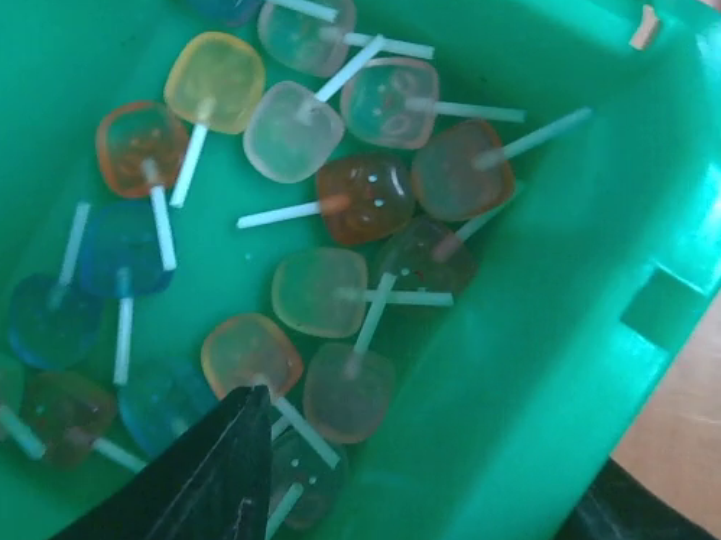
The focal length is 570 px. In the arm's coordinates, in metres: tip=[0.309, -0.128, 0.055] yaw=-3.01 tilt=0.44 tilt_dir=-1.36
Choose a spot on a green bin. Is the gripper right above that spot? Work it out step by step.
Green bin: at (59, 23)
Going straight down, the gripper lands at: (393, 371)
Error right in the picture ≈ -0.069 m
Error up in the picture ≈ 0.076 m
Picture right, in the arm's axes = (cos(yaw), sin(yaw)) = (cos(-3.01), sin(-3.01)) = (-0.991, -0.131)
Picture up, in the arm's axes = (-sin(yaw), cos(yaw)) = (0.131, -0.991)
Move = error right * picture right + error up * picture up = -0.069 * (-0.991, -0.131) + 0.076 * (0.131, -0.991) = (0.078, -0.066) m
New position = tip + move = (0.309, -0.128) + (0.078, -0.066) = (0.387, -0.194) m
Length of the move = sqrt(0.078^2 + (-0.066)^2) = 0.102 m
Lined up (within 0.02 m)? 0.102 >= 0.02, so no
